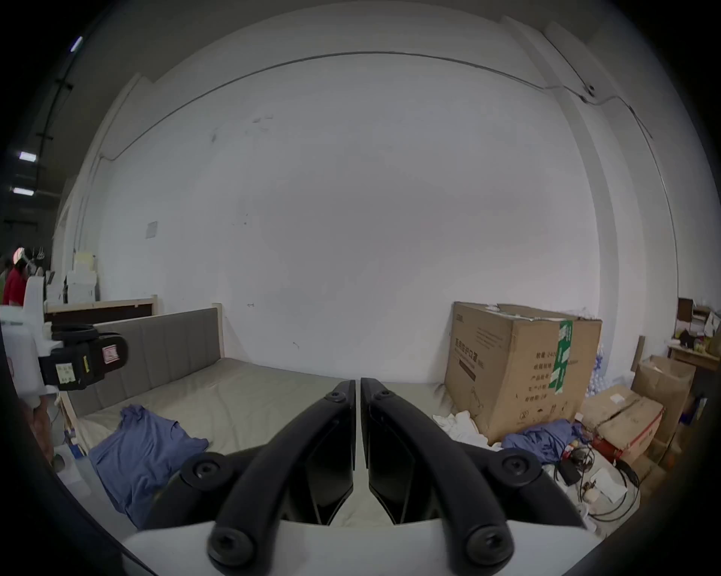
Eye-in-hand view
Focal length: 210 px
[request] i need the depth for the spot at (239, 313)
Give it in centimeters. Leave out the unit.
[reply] 129
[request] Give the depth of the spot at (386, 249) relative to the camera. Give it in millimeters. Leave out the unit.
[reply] 1188
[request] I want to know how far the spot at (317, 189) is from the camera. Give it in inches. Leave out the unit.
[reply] 48
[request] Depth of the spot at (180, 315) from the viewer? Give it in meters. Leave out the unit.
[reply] 0.91
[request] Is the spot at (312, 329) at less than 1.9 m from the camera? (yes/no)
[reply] yes
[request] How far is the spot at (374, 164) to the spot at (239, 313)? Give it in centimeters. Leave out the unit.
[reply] 130
